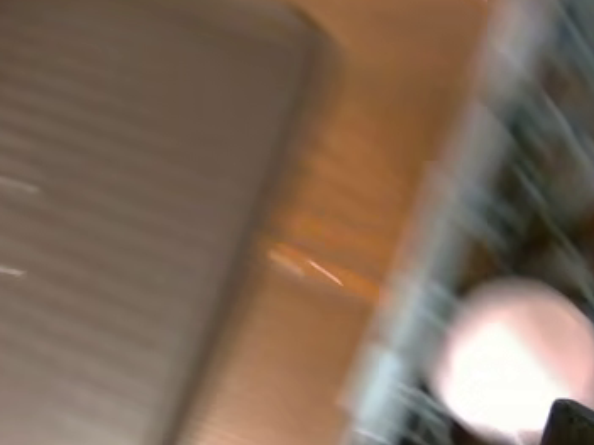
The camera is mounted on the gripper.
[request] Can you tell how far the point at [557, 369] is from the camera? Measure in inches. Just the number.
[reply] 9.2
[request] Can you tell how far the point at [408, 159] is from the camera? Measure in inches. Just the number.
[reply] 14.9
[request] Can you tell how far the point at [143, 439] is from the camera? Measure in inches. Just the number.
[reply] 13.1
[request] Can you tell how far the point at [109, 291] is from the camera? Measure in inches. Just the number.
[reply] 14.2
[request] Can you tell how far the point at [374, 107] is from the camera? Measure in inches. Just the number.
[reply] 15.4
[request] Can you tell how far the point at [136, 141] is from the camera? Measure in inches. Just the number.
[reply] 15.5
